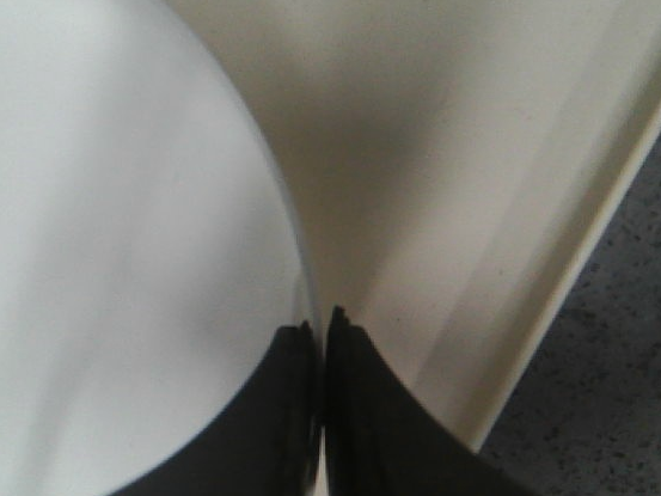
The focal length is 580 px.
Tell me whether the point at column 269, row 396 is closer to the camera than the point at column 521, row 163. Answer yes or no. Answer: Yes.
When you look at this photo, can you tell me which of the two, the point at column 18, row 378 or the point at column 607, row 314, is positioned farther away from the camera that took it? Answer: The point at column 18, row 378.
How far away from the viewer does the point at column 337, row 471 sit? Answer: 0.098 metres.
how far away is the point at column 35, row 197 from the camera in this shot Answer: 0.164 metres.
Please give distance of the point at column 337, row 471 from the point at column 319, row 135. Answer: 0.085 metres.
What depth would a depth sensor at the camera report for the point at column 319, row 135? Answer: 0.151 metres.
